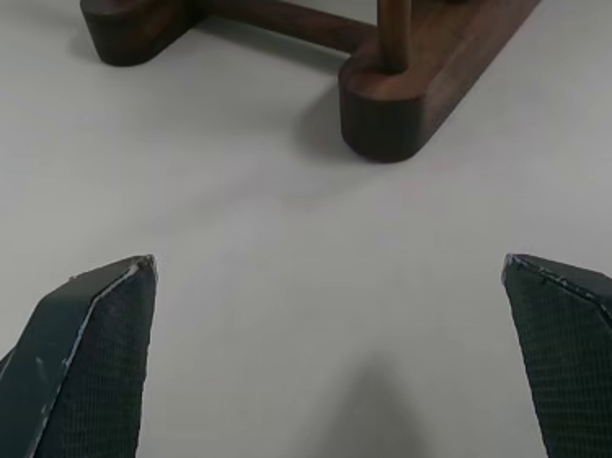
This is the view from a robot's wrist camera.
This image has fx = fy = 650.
Not the pixel distance, the real one: how far is the wooden dish rack at (400,74) from the point at (457,193)? 3.2 centimeters
So how far away from us is the wooden dish rack at (400,74) in this picture? 15.8 centimeters
Depth to the point at (603,277), please. 8.9 centimeters
